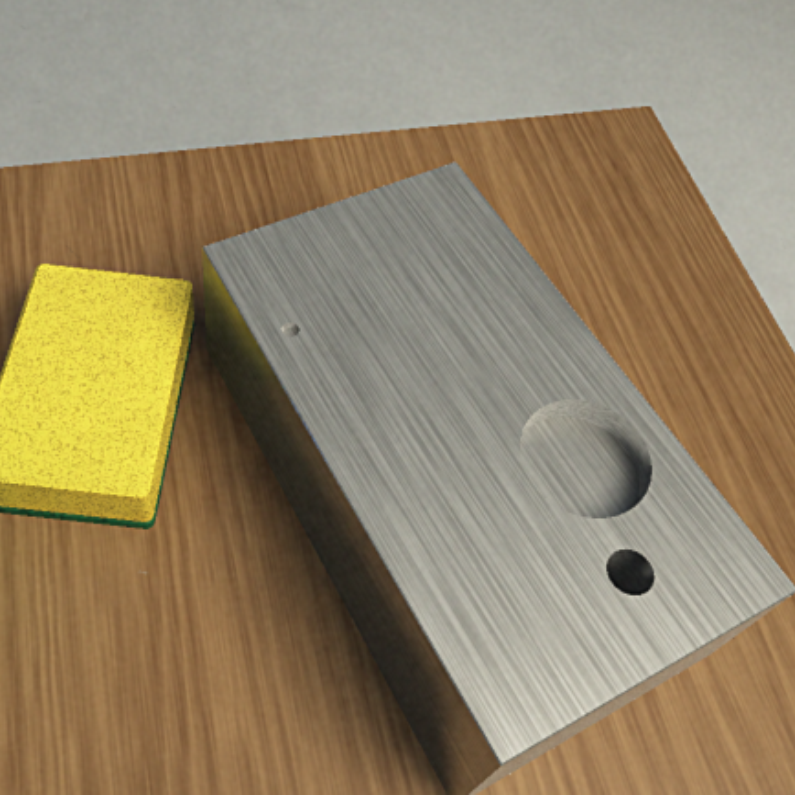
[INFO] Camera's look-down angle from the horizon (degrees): 57°
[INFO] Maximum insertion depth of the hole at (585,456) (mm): 13mm
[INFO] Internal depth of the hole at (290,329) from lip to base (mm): 4mm
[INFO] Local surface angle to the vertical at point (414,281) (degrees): 90°
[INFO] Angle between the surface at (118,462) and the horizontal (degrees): 0°
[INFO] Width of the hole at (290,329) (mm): 7mm
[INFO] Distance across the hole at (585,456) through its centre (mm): 47mm
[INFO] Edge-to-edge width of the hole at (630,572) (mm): 16mm
